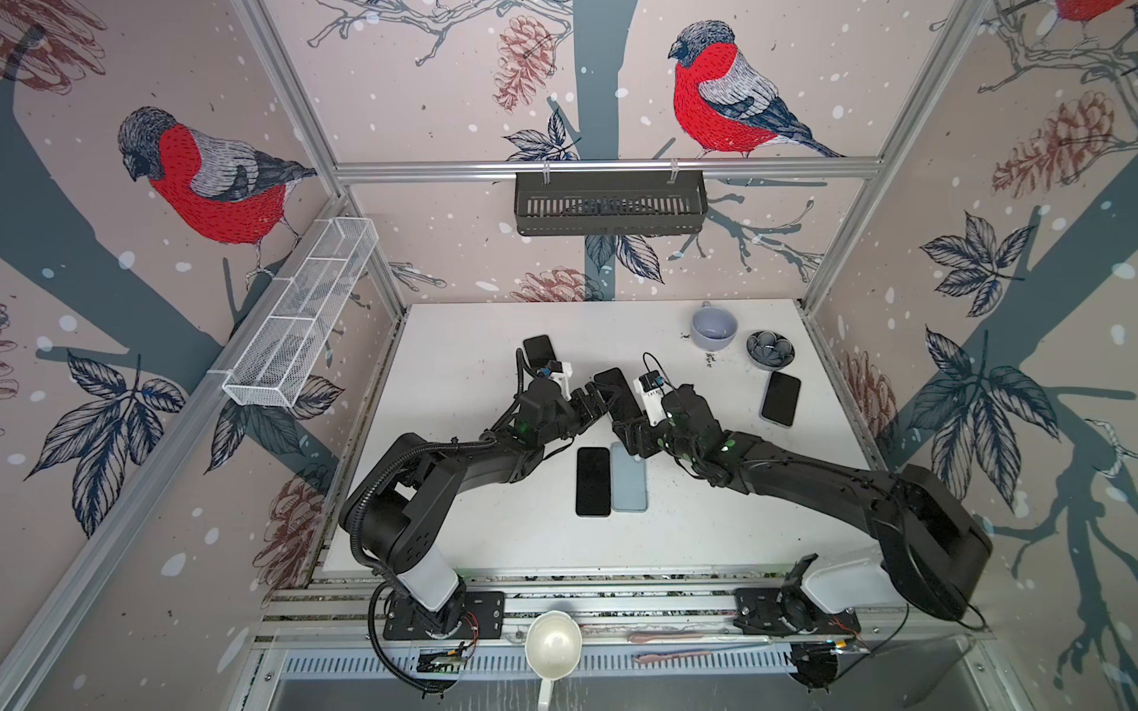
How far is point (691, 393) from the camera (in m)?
0.678
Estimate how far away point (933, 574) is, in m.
0.418
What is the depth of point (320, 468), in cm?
92.1
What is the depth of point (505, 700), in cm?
67.3
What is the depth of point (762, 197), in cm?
104.9
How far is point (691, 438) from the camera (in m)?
0.657
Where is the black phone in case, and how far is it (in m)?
(594, 487), 0.886 m
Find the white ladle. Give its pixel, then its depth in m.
(554, 640), 0.713 m
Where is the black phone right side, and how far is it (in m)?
(783, 390), 1.075 m
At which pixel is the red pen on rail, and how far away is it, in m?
(649, 657), 0.687 m
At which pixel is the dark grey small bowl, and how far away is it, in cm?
(766, 349), 111.4 cm
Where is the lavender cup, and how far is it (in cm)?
(713, 329), 115.3 cm
